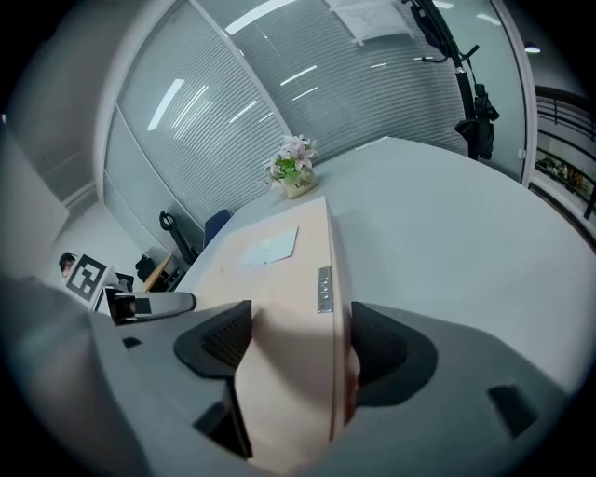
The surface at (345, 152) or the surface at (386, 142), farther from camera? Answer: surface at (345, 152)
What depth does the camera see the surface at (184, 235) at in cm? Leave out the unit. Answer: 123.2
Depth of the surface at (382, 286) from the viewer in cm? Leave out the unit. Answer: 12.6
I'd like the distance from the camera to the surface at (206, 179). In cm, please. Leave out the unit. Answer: 84.3
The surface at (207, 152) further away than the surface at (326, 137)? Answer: Yes
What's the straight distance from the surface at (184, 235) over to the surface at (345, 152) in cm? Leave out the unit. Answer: 161.5
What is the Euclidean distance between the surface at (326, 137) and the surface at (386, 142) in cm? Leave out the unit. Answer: 29.6
